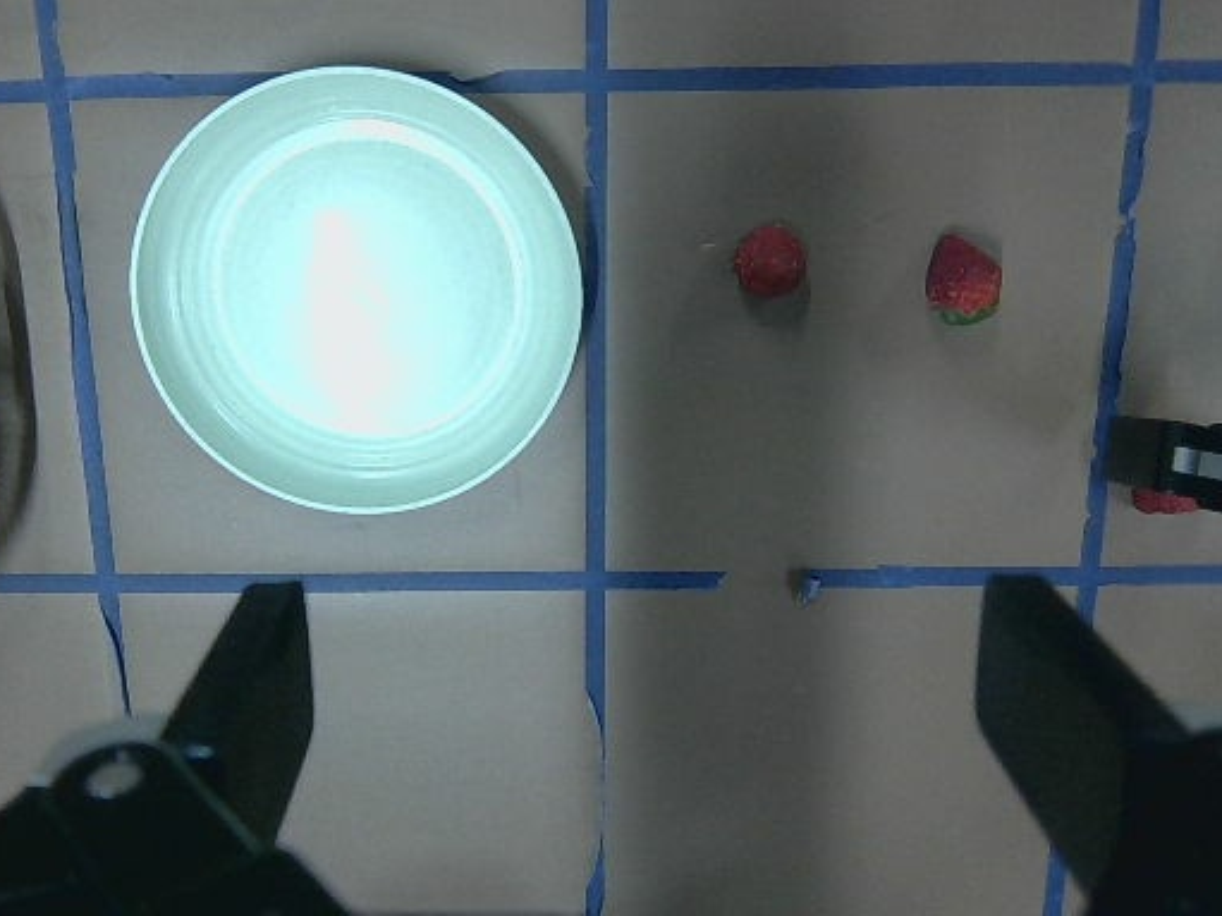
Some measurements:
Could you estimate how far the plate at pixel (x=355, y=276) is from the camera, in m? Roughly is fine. Approximately 0.50 m.
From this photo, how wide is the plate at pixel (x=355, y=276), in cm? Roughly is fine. Roughly 20 cm.
